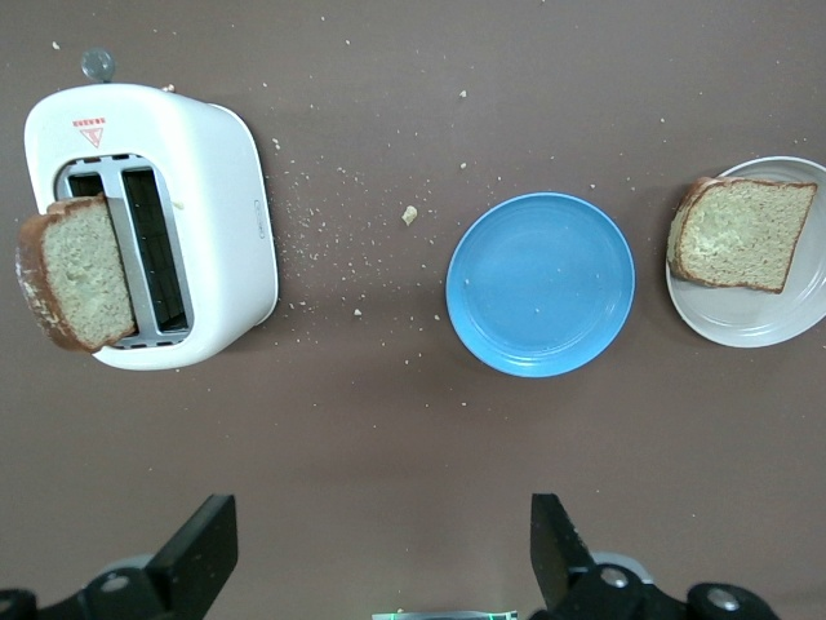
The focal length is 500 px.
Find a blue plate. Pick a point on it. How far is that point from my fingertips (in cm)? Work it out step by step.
Where the fingertips would meet: pixel (386, 504), depth ≈ 16.4 cm
Blue plate: pixel (540, 283), depth ≈ 54.1 cm
Forward = object depth − fingertip depth = 54.1 − 16.4 = 37.7 cm
Right of the fingertips ≈ 14.3 cm
Down from the fingertips ≈ -9.7 cm
Straight-line distance = √(forward² + right² + down²) = √(37.7² + 14.3² + (-9.7)²) = 41.5 cm
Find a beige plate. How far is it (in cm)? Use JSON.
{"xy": [775, 318], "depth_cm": 54.3}
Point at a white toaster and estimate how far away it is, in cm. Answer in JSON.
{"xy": [226, 193], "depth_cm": 42.1}
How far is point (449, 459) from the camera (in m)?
0.60
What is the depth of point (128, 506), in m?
0.63
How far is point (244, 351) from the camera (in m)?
0.57
